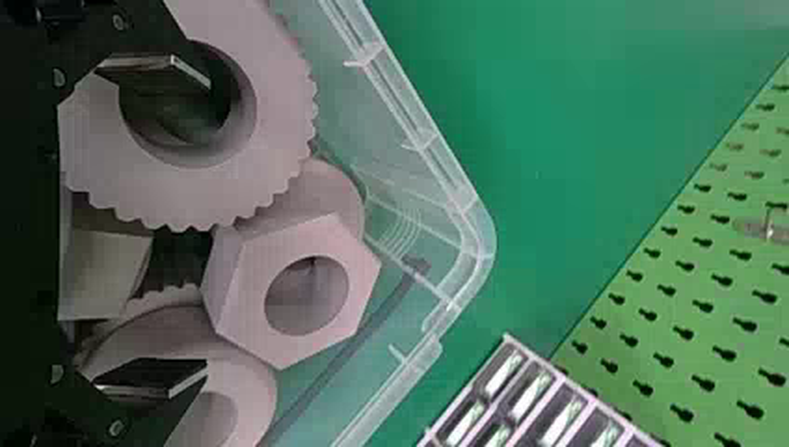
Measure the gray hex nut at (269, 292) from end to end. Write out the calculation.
True size ~ 9.3 cm
Endpoints: (206, 296), (373, 287)
Size in the image = sqrt((373 - 206)**2 + (296 - 287)**2) = 167 px
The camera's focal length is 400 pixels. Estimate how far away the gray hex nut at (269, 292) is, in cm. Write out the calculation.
Distance = focal length * true size / size in the image = 400 * 9.3 / 167 = 22.3 cm
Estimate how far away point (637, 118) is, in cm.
54.1
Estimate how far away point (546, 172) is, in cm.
47.5
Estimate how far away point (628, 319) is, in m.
0.616
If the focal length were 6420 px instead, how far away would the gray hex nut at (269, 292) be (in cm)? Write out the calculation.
Distance = focal length * true size / size in the image = 6420 * 9.3 / 167 = 357.5 cm
